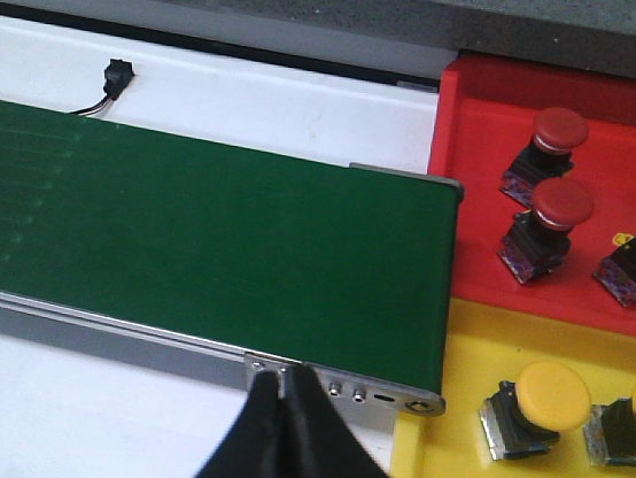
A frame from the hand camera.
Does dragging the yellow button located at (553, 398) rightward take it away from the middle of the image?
Yes
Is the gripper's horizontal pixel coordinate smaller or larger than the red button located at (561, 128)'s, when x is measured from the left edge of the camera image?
Smaller
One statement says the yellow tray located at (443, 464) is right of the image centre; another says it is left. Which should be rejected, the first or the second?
The second
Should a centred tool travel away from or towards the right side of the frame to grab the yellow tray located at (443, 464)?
Towards
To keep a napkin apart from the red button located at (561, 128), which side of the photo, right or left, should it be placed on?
Left
